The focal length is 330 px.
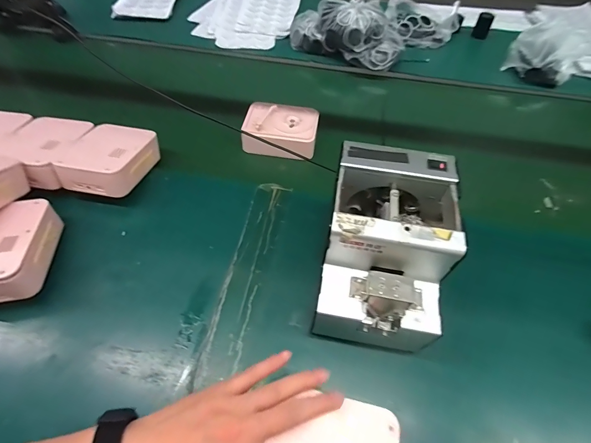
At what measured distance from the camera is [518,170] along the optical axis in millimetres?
581

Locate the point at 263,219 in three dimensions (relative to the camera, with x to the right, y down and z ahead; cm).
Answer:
(-4.8, -0.4, 48.5)

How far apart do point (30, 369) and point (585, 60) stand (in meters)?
1.189

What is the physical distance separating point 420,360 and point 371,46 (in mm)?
645

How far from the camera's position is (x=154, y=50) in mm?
747

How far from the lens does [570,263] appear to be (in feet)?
1.551

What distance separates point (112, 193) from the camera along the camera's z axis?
0.460 metres

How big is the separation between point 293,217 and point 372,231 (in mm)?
199

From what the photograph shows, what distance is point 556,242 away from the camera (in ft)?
1.619

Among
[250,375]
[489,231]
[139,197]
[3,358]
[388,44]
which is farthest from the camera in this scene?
[388,44]

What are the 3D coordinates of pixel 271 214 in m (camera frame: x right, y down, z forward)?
(-0.035, -0.010, 0.491)

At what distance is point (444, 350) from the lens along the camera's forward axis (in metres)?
0.546

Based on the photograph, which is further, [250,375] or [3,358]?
[3,358]

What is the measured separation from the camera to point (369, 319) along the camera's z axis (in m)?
0.330

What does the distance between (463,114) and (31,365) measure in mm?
928

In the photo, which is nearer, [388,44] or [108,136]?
[108,136]

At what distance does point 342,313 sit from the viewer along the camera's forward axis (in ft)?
1.083

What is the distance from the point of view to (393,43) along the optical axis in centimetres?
74.3

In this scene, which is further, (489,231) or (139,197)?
(489,231)

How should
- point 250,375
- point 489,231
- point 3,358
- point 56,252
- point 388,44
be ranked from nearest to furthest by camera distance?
point 250,375, point 3,358, point 56,252, point 489,231, point 388,44

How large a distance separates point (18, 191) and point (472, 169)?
72.1cm

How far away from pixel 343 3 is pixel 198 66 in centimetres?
35.5

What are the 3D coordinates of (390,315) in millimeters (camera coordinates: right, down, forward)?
(94, 94, 326)
